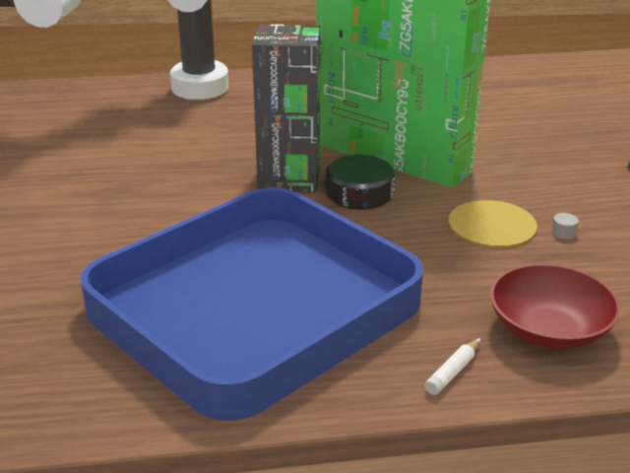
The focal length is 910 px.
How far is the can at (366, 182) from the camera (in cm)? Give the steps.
Actual size ≈ 8.1 cm
Edge pixels: (326, 182), (394, 182)
Size in the image = 394 - 326 = 68 px
Depth = focal length * actual size / size in the image = 910 * 8.1 / 68 = 108.4 cm
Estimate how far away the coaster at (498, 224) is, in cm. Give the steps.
Actual size ≈ 10.0 cm
Edge pixels: (449, 224), (535, 224)
Size in the image = 535 - 449 = 86 px
Depth = focal length * actual size / size in the image = 910 * 10.0 / 86 = 105.8 cm
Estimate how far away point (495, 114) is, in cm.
132.5
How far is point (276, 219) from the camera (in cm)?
107.1
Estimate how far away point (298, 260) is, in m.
0.998
